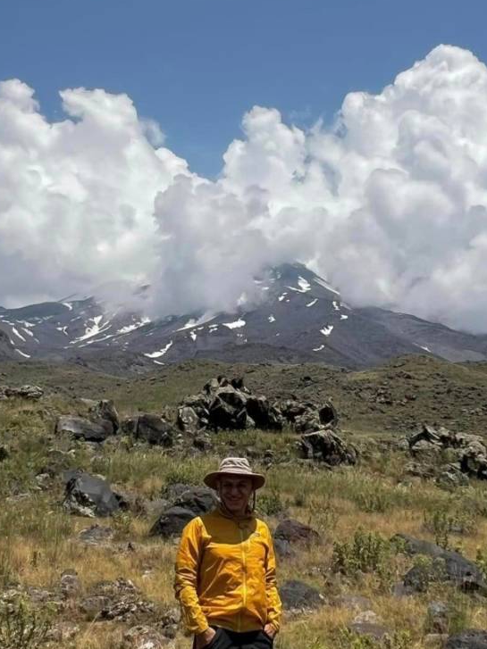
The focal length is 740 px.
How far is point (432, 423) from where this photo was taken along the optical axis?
51434 millimetres

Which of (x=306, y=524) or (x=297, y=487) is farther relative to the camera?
(x=297, y=487)

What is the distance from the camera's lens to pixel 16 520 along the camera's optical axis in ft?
43.8

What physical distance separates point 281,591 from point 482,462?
63.5 ft

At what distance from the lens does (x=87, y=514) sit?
1492cm

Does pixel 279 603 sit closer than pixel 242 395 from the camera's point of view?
Yes

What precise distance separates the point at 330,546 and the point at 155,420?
45.9 feet

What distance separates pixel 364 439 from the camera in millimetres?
31944

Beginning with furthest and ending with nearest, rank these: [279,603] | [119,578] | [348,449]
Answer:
[348,449] > [119,578] > [279,603]

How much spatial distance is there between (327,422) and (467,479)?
687 cm

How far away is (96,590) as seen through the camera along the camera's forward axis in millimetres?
9992

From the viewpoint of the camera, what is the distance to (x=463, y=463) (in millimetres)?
27967

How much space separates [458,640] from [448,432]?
24.4 m

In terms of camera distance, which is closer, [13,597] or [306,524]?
[13,597]

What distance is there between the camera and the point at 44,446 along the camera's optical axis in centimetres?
2168

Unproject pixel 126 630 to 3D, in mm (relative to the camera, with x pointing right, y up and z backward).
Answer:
(-1381, -3649, -8601)

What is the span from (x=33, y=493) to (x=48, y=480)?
1345mm

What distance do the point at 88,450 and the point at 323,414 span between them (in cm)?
1208

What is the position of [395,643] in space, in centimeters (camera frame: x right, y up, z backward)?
(164, -346, -779)

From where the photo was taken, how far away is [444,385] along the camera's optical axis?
6343 centimetres

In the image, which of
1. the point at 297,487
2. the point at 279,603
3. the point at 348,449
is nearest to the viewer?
the point at 279,603

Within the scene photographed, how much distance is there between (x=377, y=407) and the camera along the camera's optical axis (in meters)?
58.0

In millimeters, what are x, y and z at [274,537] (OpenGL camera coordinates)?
(587, -4039, -13642)
